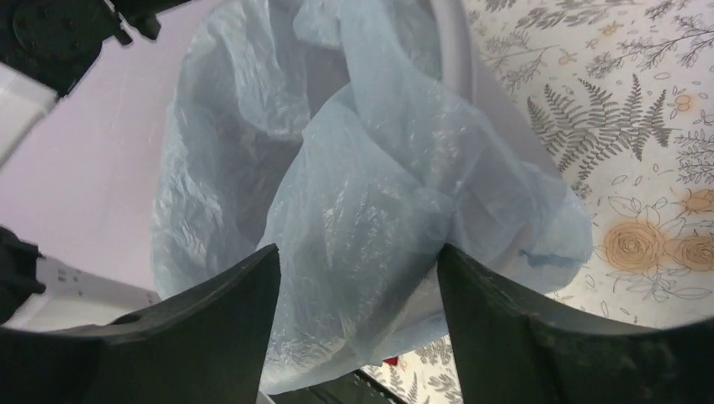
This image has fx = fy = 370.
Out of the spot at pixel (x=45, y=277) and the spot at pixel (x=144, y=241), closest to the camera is the spot at pixel (x=45, y=277).
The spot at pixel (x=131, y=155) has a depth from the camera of 70.8 cm.
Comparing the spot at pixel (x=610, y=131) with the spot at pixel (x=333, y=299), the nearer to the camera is the spot at pixel (x=333, y=299).
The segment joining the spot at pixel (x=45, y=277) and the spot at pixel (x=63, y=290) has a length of 2.1 cm.
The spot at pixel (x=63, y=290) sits 36.8 cm from the camera.
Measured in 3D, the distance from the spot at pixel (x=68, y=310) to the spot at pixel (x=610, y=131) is 55.7 cm.
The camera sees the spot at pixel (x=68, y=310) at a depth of 37.4 cm.
